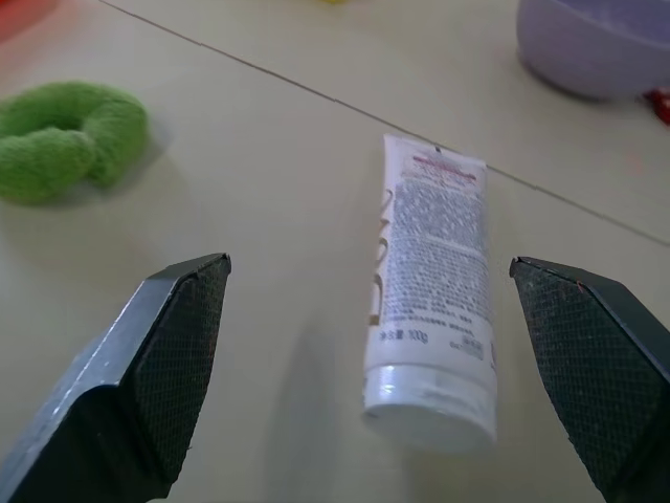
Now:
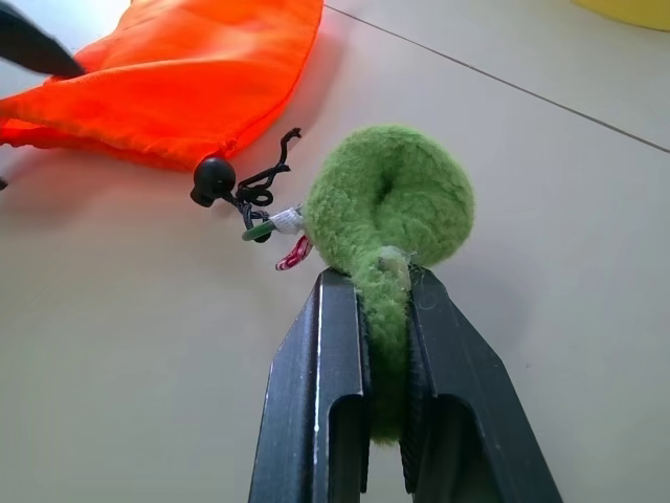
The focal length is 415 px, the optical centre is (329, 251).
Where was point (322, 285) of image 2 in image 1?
on the gripper
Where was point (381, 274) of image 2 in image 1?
moved
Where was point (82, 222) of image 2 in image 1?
out of view
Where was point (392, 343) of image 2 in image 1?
moved
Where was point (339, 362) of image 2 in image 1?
moved
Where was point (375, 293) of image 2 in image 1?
moved
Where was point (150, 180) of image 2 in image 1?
out of view
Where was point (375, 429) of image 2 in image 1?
on the gripper
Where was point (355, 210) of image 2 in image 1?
moved
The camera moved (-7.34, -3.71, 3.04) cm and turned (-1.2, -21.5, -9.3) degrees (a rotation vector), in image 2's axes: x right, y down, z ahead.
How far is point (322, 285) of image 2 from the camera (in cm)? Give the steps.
In image 1: it moves with the camera, so can't triangulate
Depth by eye: about 7.7 cm
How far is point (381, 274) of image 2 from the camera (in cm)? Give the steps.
In image 1: it moved, so can't triangulate
Depth by eye: about 7.6 cm
